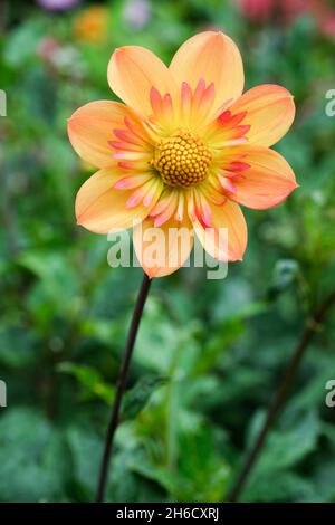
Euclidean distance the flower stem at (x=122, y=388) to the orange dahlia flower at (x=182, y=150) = 8.9 cm
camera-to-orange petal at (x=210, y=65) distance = 38.7 cm
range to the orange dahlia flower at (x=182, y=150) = 38.5 cm
